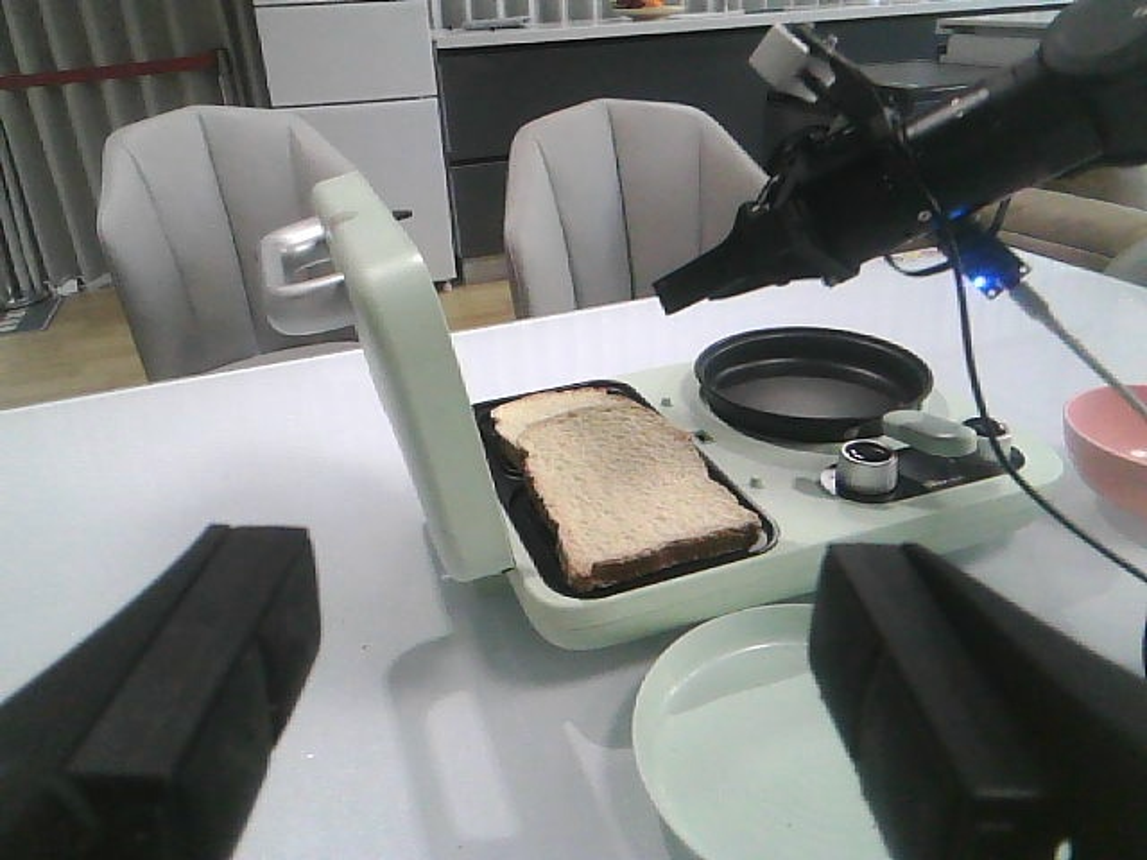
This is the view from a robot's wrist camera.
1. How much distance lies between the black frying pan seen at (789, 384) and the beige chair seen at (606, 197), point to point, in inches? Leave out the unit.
34.2
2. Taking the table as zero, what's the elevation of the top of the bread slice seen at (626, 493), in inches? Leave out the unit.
3.6
